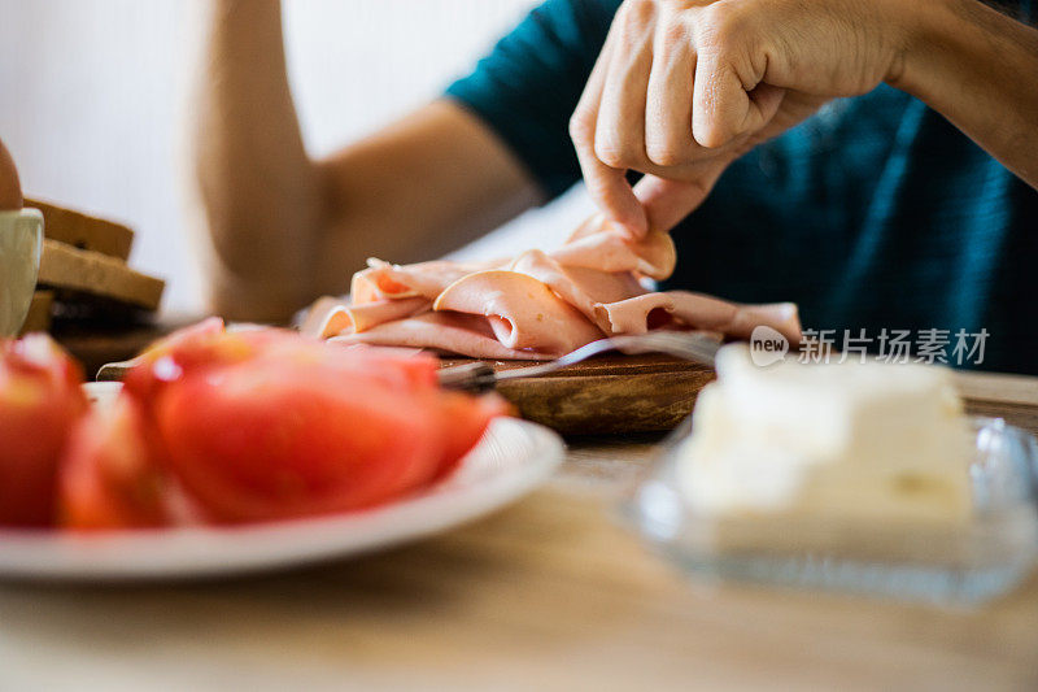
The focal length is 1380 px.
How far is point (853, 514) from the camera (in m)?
0.416
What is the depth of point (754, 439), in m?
0.432
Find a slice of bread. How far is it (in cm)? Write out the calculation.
Location: (97, 275)
Edges: (42, 259), (161, 296)
Apparent span = √((161 - 42)² + (296 - 259)²) = 125 px
Physical span ≈ 7.4 cm
Depth = focal length × physical span / apparent span = 1380 × 7.4 / 125 = 81.7 cm
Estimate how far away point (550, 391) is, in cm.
59.4
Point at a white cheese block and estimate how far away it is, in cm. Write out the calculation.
Location: (828, 442)
Edges: (690, 436), (968, 447)
Apparent span = √((968 - 690)² + (447 - 436)²) = 278 px
Physical span ≈ 8.5 cm
Depth = focal length × physical span / apparent span = 1380 × 8.5 / 278 = 42.2 cm
